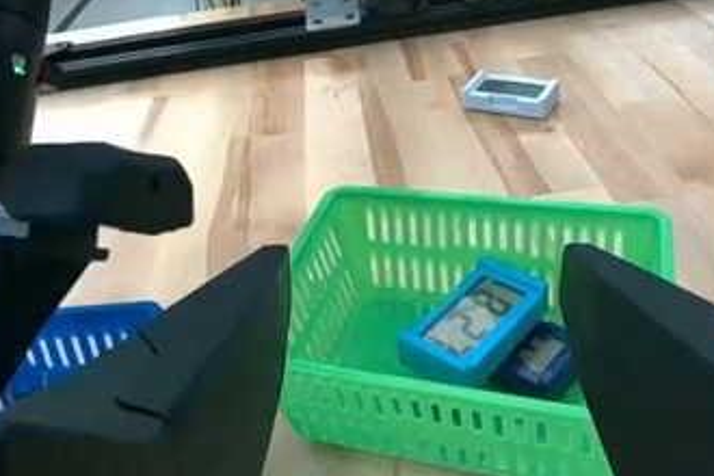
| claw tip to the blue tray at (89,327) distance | 8.6 inches. |
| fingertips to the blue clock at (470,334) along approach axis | 5.5 inches. |
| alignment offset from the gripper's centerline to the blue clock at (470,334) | 1.2 inches to the right; 4.3 inches down. |
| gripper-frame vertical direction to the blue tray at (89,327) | Down. |
